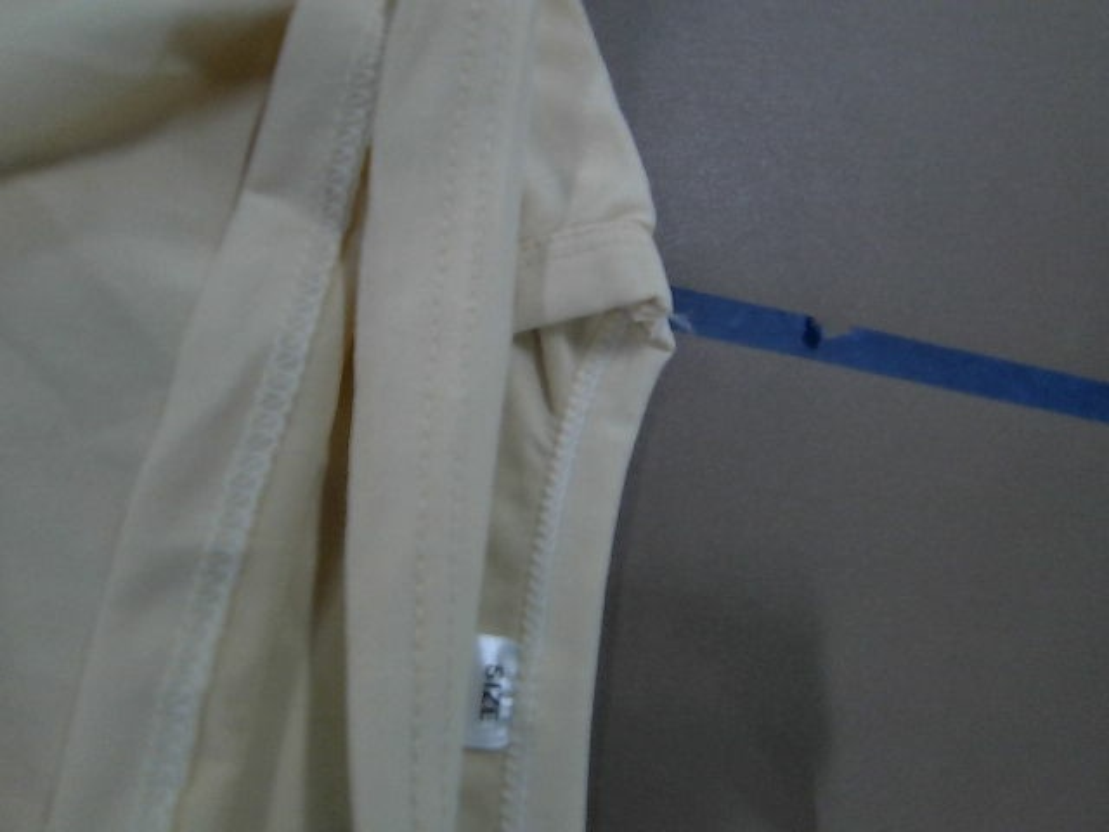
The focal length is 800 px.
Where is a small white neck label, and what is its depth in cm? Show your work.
Location: (492, 690)
Edges: (486, 749), (500, 636)
Size in pixels = √((500 − 486)² + (749 − 636)²) = 114 px
Physical size ≈ 2.0 cm
Depth = focal length × physical size ÷ size in pixels = 800 × 2.0 ÷ 114 = 14.0 cm
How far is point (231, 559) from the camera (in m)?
0.14
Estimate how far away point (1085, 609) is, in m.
0.18
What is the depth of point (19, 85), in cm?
13.6
